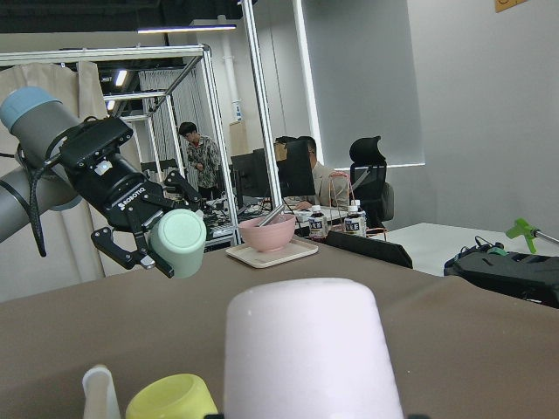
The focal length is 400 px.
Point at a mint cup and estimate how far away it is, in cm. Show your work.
Location: (177, 237)
Edges: (163, 258), (203, 223)
Apparent span = sqrt((203 - 163)**2 + (258 - 223)**2) = 53 px
Physical span ~ 6.4 cm
Distance from the camera = focal length * physical span / apparent span = 400 * 6.4 / 53 = 48.3 cm
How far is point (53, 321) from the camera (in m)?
0.971
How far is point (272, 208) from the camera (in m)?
1.581
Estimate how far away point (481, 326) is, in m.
0.631
